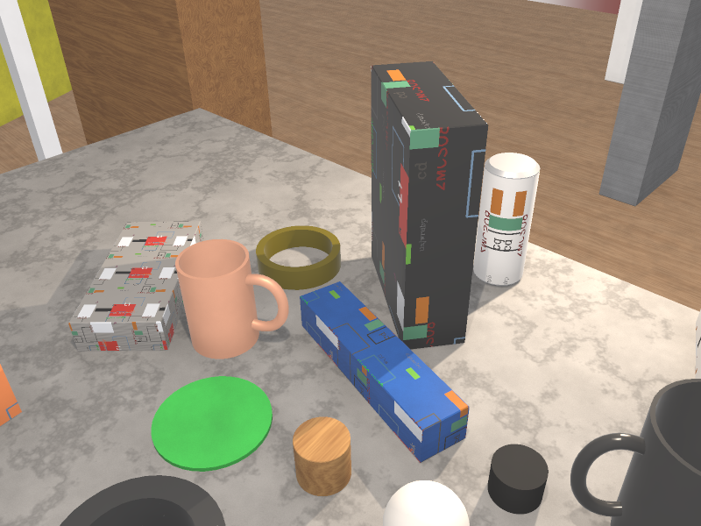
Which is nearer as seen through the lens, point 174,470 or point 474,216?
point 174,470

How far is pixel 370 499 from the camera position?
1.529 ft

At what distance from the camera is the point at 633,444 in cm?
38.4

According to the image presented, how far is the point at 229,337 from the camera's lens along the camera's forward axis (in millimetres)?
580

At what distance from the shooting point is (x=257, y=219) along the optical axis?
804mm

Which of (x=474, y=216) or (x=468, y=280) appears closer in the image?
(x=474, y=216)

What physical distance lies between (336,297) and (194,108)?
149.6 centimetres

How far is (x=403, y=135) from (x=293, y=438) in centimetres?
24.5

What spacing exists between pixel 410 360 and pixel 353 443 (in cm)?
8.2

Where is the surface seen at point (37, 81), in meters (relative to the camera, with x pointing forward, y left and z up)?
(1.967, 0.971, 0.564)

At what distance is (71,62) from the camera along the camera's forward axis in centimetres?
241.1

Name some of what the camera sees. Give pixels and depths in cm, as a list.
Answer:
- box (385, 372): 52.0 cm
- can (505, 217): 62.6 cm

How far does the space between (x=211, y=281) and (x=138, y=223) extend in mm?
235

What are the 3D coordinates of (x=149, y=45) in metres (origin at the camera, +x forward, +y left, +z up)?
(1.956, 0.620, 0.671)

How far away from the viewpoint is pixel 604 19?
439.8cm

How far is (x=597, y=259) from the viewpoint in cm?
199.3

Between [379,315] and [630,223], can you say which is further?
[630,223]

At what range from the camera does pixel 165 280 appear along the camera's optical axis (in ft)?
2.09
